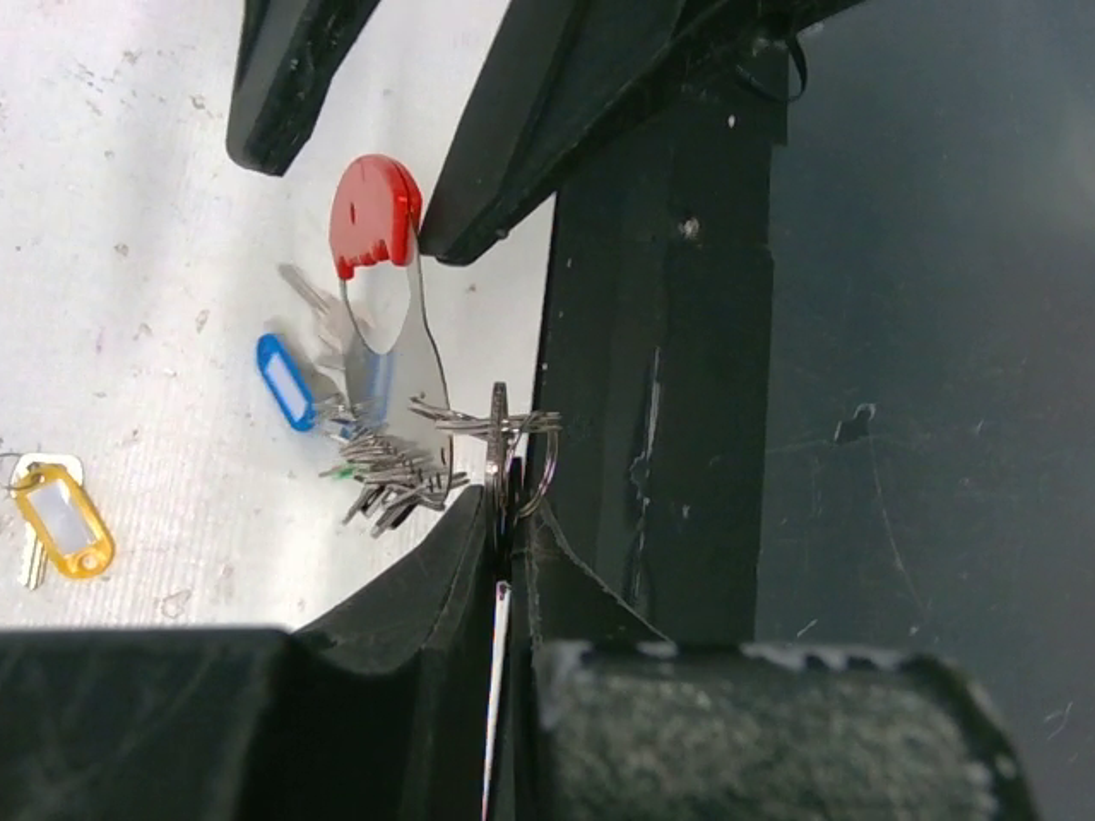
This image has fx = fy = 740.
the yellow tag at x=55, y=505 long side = 5.0 cm
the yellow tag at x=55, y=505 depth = 29.6 cm
